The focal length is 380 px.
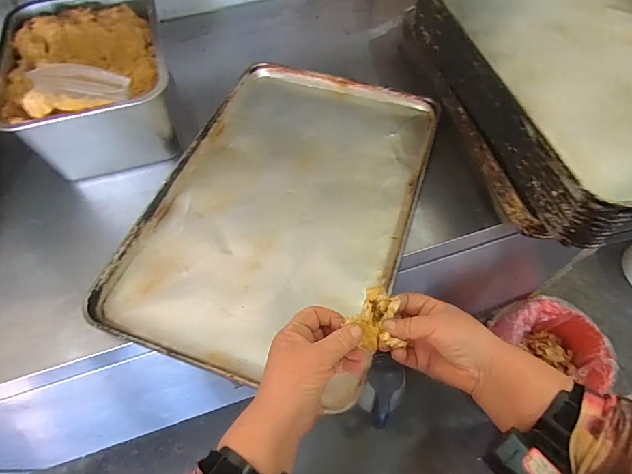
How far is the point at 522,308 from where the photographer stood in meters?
1.10

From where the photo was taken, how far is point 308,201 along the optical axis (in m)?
0.65

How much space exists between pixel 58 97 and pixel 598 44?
0.84 metres

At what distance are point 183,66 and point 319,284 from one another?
61.3 cm

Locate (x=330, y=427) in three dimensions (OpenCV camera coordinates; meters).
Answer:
(0.044, 0.572, 1.131)

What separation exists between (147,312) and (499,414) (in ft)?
1.53

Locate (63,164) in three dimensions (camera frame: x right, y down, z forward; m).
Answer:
(-0.430, -0.124, 0.653)

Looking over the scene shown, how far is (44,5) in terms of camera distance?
72.5 centimetres

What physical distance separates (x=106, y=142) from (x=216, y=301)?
1.118 ft

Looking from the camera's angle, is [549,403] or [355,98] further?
[355,98]

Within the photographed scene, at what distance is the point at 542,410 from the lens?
0.990 feet

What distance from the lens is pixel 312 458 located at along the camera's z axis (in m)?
1.07

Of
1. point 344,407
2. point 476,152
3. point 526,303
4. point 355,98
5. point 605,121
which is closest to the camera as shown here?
point 344,407

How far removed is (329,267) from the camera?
58.3 cm

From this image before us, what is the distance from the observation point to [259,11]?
37.35 inches

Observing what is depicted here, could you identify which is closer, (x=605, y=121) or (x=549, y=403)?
(x=549, y=403)

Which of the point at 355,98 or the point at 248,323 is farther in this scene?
the point at 355,98

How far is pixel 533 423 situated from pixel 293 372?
19.8 cm

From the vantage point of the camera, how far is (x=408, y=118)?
0.75 meters

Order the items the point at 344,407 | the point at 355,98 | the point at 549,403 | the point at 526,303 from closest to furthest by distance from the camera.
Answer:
the point at 549,403 → the point at 344,407 → the point at 355,98 → the point at 526,303

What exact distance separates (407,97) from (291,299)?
46.5cm

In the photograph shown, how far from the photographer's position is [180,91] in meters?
0.83

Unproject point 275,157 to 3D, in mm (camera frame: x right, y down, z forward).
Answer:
(-75, -146, 702)
